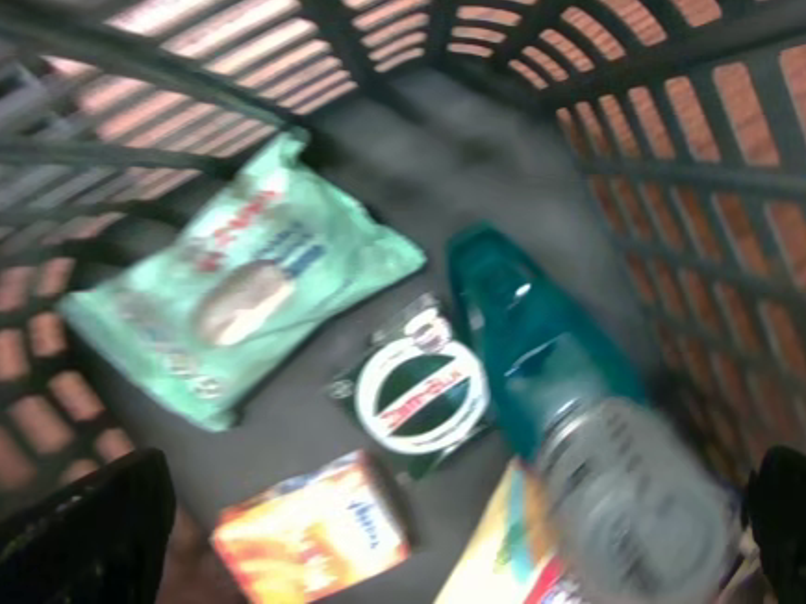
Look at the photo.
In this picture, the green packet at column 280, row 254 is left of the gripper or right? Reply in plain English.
To grasp the green packet at column 280, row 254, the jaws have to slide left.
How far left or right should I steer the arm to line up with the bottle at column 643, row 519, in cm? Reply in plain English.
Measured left/right from the fingertips, the bottle at column 643, row 519 sits 3.6 cm to the right.
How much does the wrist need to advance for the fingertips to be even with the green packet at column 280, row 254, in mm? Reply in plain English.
Only counting the approach direction, the green packet at column 280, row 254 is forward of the fingertip plane by 146 mm.
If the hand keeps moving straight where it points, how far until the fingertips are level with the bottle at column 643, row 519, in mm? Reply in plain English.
Along the tool axis, the bottle at column 643, row 519 sits beyond the tool tip by 9 mm.
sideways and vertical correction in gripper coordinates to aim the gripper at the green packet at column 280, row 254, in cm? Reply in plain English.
The in-plane displacement from the gripper axis to the green packet at column 280, row 254 amounts to 7.0 cm to the left and 2.7 cm down.
